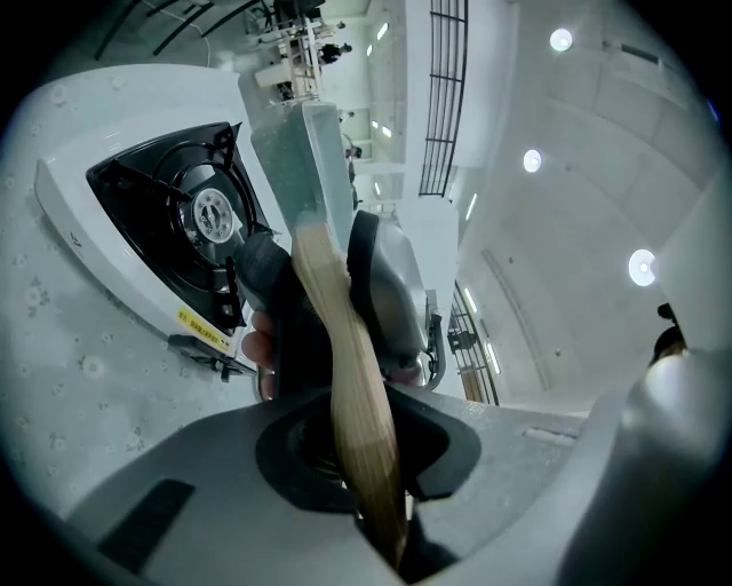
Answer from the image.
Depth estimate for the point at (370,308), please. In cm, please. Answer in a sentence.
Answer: Seen from the camera, the point at (370,308) lies at a depth of 8.8cm.
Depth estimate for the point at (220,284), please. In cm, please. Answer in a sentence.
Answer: Seen from the camera, the point at (220,284) lies at a depth of 17.7cm.
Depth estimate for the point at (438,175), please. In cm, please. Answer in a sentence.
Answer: Seen from the camera, the point at (438,175) lies at a depth of 395.3cm.
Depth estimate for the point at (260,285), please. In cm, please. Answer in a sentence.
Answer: Seen from the camera, the point at (260,285) lies at a depth of 9.5cm.
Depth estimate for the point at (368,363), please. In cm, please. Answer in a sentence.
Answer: Seen from the camera, the point at (368,363) lies at a depth of 8.1cm.
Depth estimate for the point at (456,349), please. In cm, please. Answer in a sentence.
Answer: Seen from the camera, the point at (456,349) lies at a depth of 388.8cm.
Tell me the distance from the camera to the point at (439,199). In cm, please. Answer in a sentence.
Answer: The estimated depth of the point at (439,199) from the camera is 420.3cm.
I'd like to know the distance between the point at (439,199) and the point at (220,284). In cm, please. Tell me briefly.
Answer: Straight-line distance, the point at (439,199) to the point at (220,284): 528.5cm.
